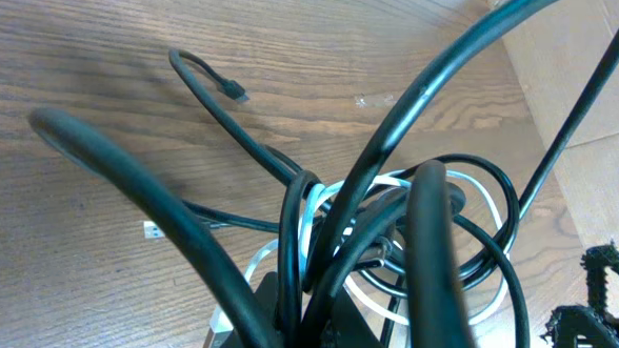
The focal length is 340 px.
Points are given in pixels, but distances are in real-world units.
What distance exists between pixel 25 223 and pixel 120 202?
0.05 meters

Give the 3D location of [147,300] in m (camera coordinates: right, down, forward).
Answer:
(-0.110, 0.086, 0.230)

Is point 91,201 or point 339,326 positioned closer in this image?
point 339,326

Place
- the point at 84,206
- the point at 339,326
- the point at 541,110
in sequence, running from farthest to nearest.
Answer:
the point at 541,110 → the point at 84,206 → the point at 339,326

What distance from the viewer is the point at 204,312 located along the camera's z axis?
0.25m

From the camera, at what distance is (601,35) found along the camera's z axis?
0.66 meters

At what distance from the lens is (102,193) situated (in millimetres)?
231

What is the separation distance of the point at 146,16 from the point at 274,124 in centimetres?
14.4

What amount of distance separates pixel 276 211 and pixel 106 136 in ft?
0.48

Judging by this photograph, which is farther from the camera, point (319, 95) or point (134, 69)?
point (319, 95)

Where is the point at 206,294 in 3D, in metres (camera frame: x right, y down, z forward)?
(-0.077, 0.090, 0.253)

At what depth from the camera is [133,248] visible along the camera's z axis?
23.3cm

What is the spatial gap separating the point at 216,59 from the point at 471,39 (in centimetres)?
27.6

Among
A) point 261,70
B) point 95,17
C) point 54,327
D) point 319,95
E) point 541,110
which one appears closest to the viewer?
point 54,327

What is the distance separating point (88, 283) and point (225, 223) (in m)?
0.10

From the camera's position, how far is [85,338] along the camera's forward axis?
205 mm

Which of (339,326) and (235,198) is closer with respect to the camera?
(339,326)

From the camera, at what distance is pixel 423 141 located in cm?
47.6

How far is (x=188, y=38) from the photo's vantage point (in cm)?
30.5

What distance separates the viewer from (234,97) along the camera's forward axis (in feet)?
1.03

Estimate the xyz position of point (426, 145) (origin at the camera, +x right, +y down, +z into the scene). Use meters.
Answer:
(0.163, -0.040, 0.478)

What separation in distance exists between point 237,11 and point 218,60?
0.226 ft

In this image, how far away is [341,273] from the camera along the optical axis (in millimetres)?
78
